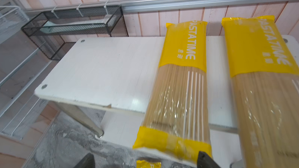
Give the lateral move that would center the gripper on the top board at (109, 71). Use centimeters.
left 7.1 centimeters
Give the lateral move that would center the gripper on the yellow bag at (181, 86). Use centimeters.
right 5.7 centimeters
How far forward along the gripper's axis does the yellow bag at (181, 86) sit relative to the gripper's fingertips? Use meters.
0.103 meters
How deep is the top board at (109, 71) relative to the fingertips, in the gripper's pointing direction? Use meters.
0.195 meters
